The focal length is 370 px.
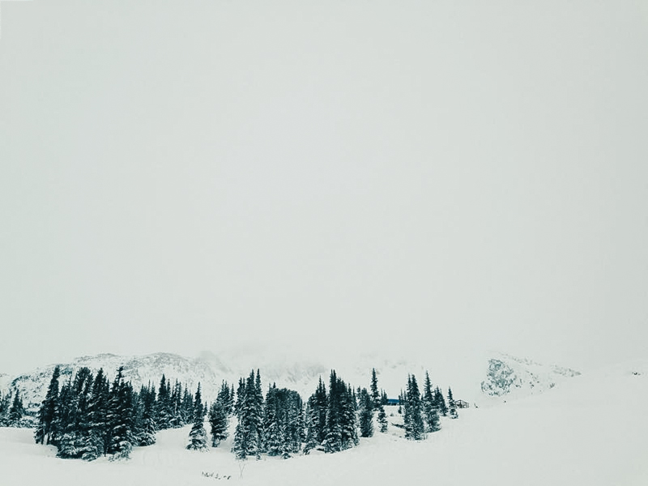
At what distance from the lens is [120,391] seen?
5284 cm

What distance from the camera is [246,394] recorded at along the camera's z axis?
64312 mm

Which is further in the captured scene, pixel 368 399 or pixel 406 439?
pixel 368 399

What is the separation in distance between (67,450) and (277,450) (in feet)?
103

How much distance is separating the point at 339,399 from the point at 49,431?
47.8 m

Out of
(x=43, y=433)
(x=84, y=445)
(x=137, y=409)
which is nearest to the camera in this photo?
(x=84, y=445)

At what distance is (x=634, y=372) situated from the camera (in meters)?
57.8

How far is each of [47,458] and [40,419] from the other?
4275 cm

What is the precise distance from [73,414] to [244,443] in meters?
26.2

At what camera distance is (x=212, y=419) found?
223ft

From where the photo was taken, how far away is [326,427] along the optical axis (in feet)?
202

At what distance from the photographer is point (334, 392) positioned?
6356cm

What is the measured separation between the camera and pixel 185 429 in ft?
255

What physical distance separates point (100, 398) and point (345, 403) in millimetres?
36144

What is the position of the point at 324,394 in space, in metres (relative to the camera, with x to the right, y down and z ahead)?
(0.08, 30.35, 73.38)

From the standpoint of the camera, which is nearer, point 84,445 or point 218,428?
point 84,445

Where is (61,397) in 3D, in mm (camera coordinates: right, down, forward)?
(-46573, 27341, 65062)

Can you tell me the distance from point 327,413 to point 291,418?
13832 millimetres

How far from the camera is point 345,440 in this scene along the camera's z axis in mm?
58406

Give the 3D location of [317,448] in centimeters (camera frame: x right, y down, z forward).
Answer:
(-121, 3614, 6462)

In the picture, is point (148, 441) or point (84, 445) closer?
point (84, 445)

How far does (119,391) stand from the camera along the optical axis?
52969 millimetres

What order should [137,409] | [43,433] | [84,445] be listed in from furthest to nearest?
[137,409] → [43,433] → [84,445]
